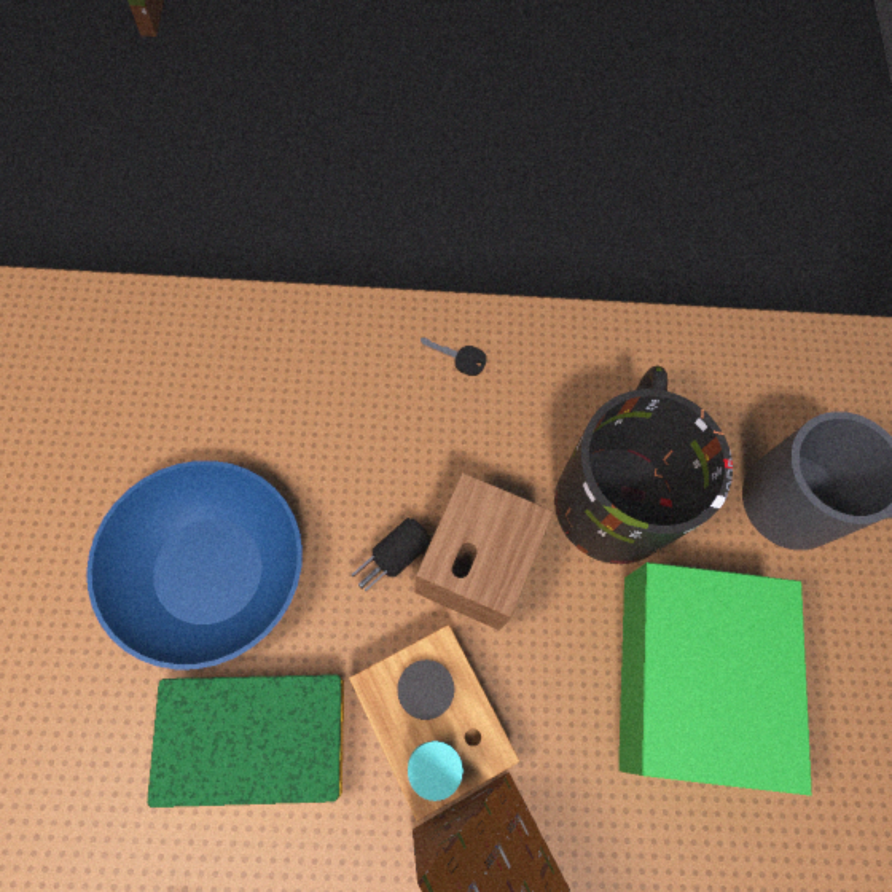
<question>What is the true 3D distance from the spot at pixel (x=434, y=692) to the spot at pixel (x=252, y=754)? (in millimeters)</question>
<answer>110 mm</answer>
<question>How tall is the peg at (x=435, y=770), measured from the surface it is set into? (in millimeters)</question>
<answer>34 mm</answer>
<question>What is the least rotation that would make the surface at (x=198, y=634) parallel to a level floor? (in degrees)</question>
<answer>40 deg</answer>
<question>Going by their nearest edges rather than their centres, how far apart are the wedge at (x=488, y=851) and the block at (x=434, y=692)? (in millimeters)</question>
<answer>5 mm</answer>
